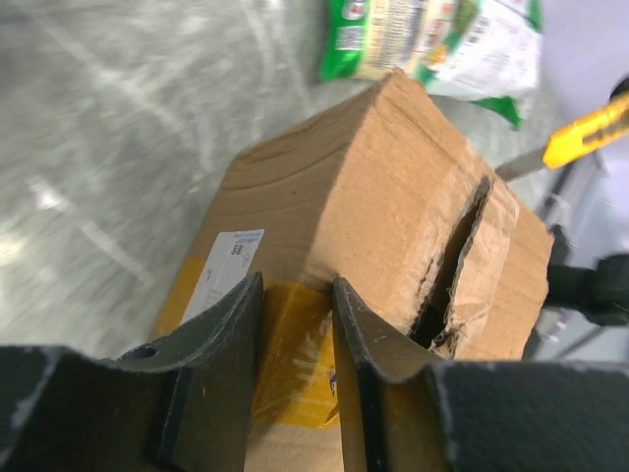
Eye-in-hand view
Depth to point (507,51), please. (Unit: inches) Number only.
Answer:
14.3
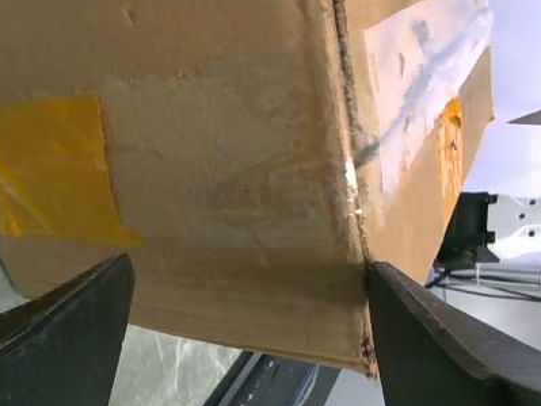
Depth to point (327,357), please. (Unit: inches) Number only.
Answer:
6.5
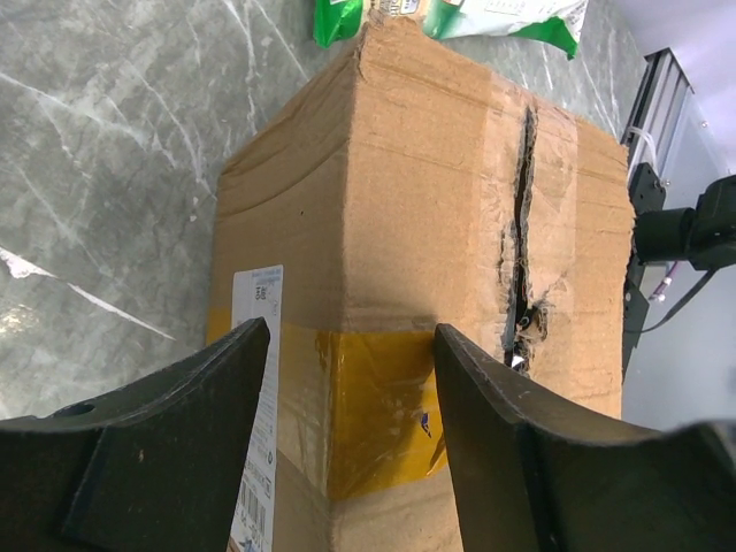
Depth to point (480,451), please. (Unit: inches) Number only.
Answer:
3.5
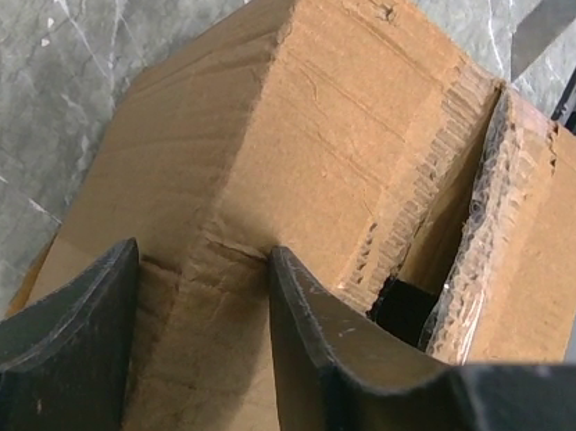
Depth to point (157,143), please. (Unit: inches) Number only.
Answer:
7.4
